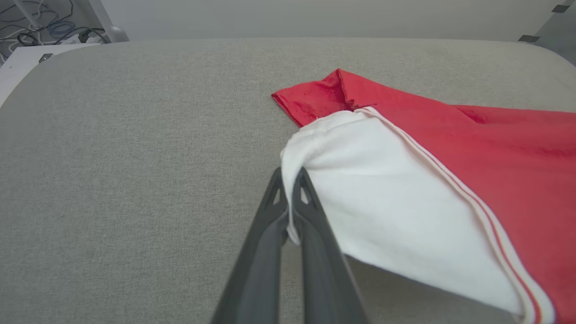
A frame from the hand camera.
please estimate depth for the point at (115, 290)
Reply in plain English.
The point at (115, 290) lies at roughly 20.2 cm from the camera.
Which of the point at (123, 88) and the point at (137, 221) is at the front, depth-wise? Reply in plain English.
Of the point at (123, 88) and the point at (137, 221), the one in front from the camera's view is the point at (137, 221).
I want to know how far the point at (370, 49) is from the camera. Reply in plain English.
The estimated depth of the point at (370, 49) from the camera is 41.5 cm.
Camera-to-point at (41, 163) range? Reply in plain English.
The point at (41, 163) appears at a camera distance of 25.3 cm.
how far apart the point at (115, 290) and the point at (302, 2)
Reply in plain English.
The distance separating the point at (115, 290) and the point at (302, 2) is roughly 64.3 cm.
